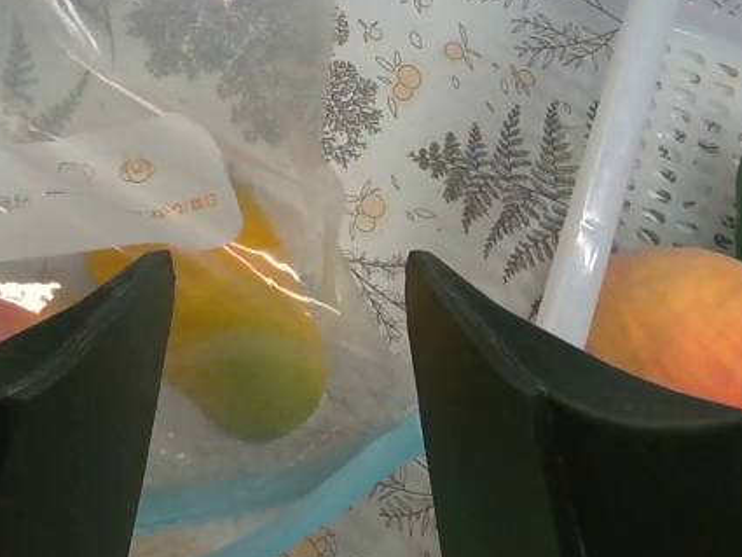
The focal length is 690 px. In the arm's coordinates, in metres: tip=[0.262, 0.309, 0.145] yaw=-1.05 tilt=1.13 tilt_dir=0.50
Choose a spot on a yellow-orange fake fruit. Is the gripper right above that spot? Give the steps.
Yellow-orange fake fruit: pixel (245, 357)
Where the gripper would land: (278, 309)
Gap right in the picture: about -0.012 m
Gap up in the picture: about -0.017 m
Picture right, in the arm's axes = (cos(yaw), sin(yaw)) = (cos(-1.05), sin(-1.05)) = (0.498, -0.867)
Picture up, in the arm's axes = (-sin(yaw), cos(yaw)) = (0.867, 0.498)
Move = gap right * picture right + gap up * picture up = -0.012 * (0.498, -0.867) + (-0.017) * (0.867, 0.498) = (-0.021, 0.002) m
New position = tip + move = (0.262, 0.309) + (-0.021, 0.002) = (0.241, 0.311) m
Distance to move = sqrt((-0.021)^2 + 0.002^2) = 0.021 m
Lined up (within 0.02 m)? 0.021 >= 0.02, so no
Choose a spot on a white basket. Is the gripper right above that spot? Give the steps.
White basket: pixel (734, 42)
Where the gripper would land: (278, 309)
Gap right in the picture: about 0.205 m
Gap up in the picture: about 0.121 m
Picture right, in the arm's axes = (cos(yaw), sin(yaw)) = (cos(-1.05), sin(-1.05)) = (0.498, -0.867)
Picture up, in the arm's axes = (-sin(yaw), cos(yaw)) = (0.867, 0.498)
Move = gap right * picture right + gap up * picture up = 0.205 * (0.498, -0.867) + 0.121 * (0.867, 0.498) = (0.207, -0.117) m
New position = tip + move = (0.262, 0.309) + (0.207, -0.117) = (0.469, 0.192) m
Distance to move = sqrt(0.207^2 + (-0.117)^2) = 0.238 m
Lined up (within 0.02 m)? 0.238 >= 0.02, so no
